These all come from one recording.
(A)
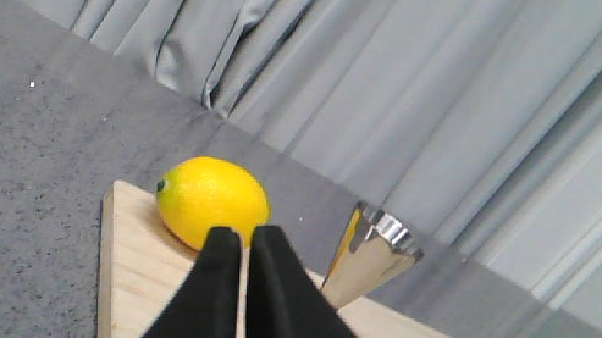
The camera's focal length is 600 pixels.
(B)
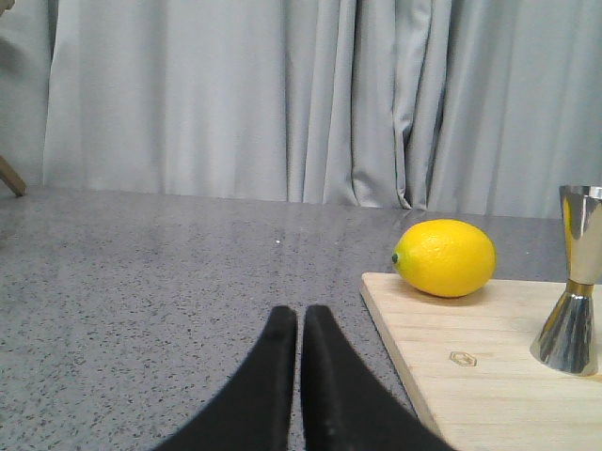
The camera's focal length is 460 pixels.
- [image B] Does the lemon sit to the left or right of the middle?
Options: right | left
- right
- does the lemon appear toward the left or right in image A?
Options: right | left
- left
